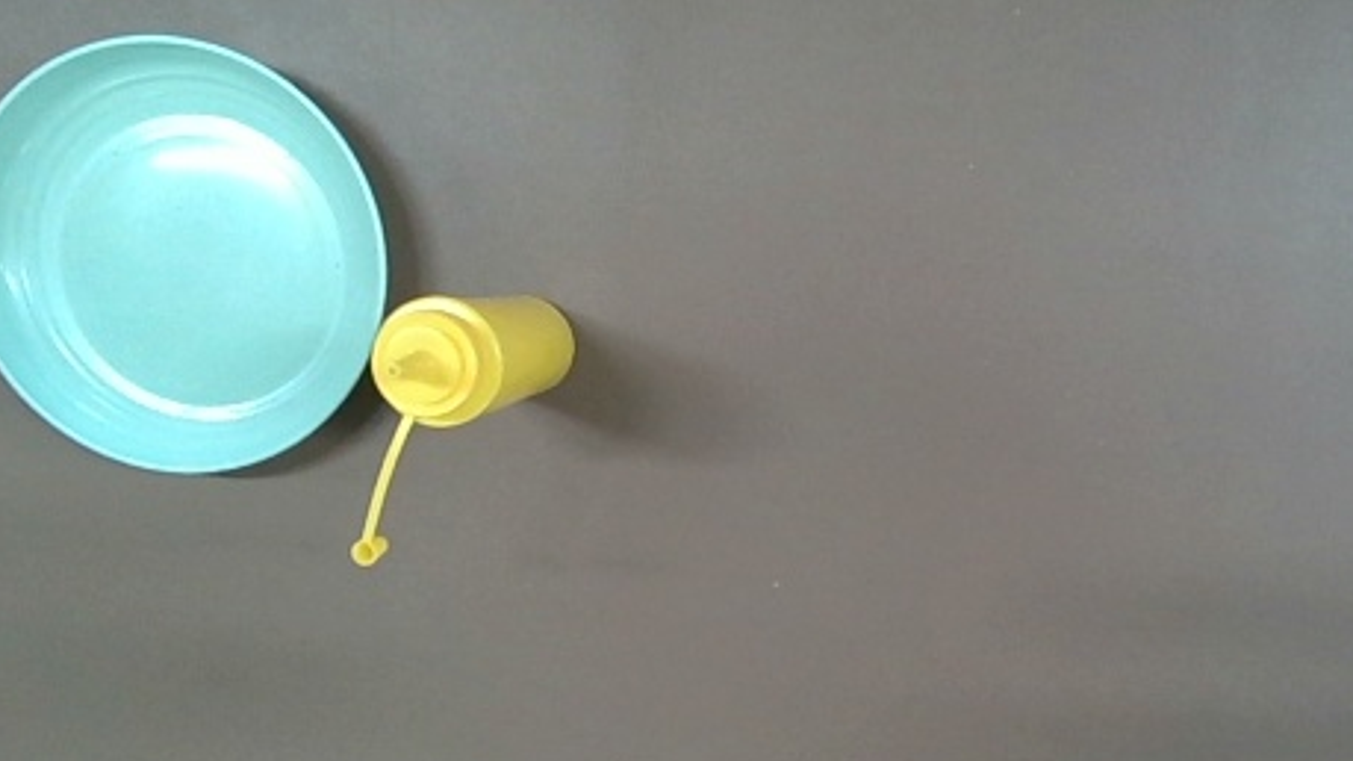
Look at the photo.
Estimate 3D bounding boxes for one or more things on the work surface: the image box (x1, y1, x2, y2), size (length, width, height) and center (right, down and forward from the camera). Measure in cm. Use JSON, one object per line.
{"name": "yellow squeeze bottle", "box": [351, 295, 575, 566], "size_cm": [9.8, 4.6, 15.3], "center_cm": [-7.7, 1.3, 49.8]}

